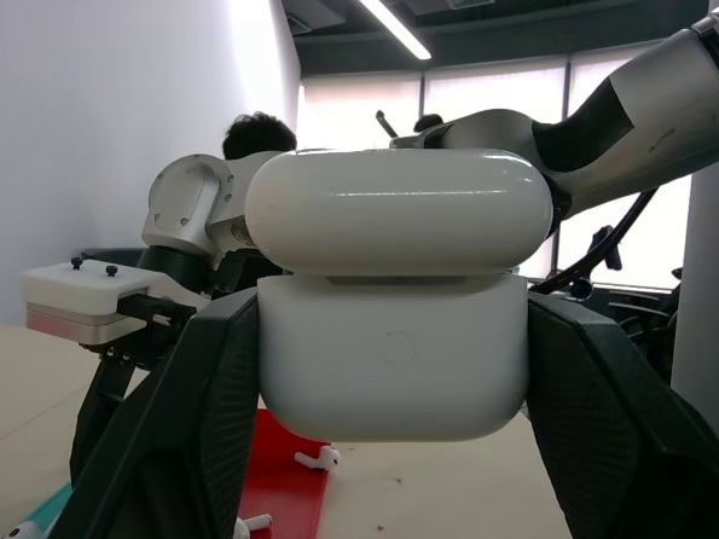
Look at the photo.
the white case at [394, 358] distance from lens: 85mm
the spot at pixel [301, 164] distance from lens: 82mm
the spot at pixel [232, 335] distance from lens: 75mm
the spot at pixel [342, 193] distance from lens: 79mm
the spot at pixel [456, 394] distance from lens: 83mm
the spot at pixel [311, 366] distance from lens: 86mm
